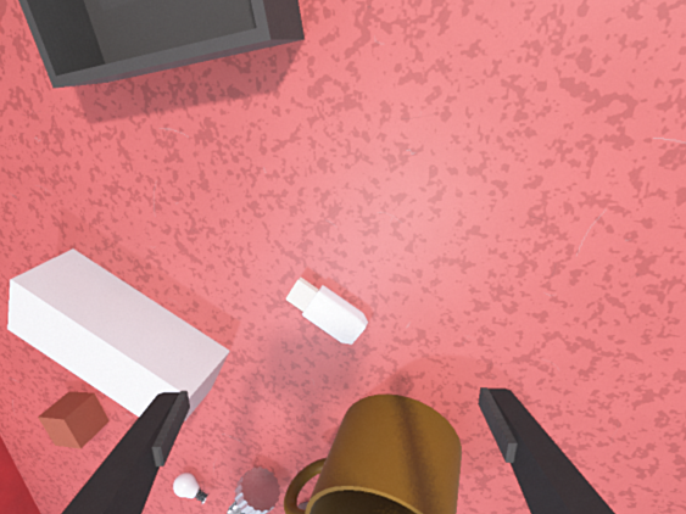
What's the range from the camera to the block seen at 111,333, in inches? It's 12.3 in away.
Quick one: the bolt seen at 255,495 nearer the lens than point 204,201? No.
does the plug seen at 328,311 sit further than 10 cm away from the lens Yes.
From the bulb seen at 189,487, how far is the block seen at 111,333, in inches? Looks like 8.2 in.
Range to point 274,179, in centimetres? I'd estimate 27.3 cm.
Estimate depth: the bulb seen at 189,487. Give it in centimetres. The bulb seen at 189,487 sits about 42.7 cm away.
